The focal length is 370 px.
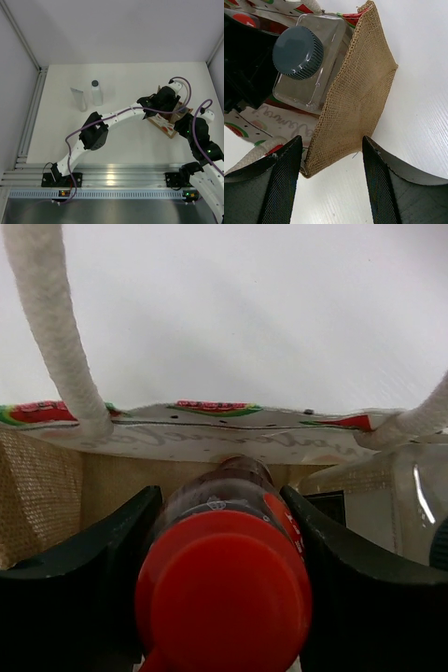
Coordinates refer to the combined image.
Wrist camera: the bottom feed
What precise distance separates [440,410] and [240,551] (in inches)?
2.83

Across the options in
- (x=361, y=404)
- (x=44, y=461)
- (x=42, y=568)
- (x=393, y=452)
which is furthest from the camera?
(x=361, y=404)

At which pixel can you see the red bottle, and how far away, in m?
(225, 588), 0.070 m

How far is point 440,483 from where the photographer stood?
0.368 ft

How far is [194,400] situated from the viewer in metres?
0.283

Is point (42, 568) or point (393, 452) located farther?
point (393, 452)

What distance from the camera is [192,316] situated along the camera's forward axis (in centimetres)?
29.2

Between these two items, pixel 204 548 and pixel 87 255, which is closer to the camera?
pixel 204 548

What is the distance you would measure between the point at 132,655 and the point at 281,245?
0.318 meters

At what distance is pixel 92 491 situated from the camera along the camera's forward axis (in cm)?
24.3

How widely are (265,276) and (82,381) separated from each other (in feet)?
0.806

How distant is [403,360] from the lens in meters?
0.299

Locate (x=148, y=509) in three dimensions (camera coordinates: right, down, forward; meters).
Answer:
(-0.026, 0.021, 0.123)

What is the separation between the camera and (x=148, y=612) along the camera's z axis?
0.076 metres

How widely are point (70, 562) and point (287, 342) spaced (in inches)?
10.22

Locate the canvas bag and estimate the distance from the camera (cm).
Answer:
(24, 495), 15.3 cm

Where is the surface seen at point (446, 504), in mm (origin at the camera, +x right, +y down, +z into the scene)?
(67, 17, 110)

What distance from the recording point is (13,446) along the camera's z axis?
0.472 ft

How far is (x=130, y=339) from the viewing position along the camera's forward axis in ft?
0.938
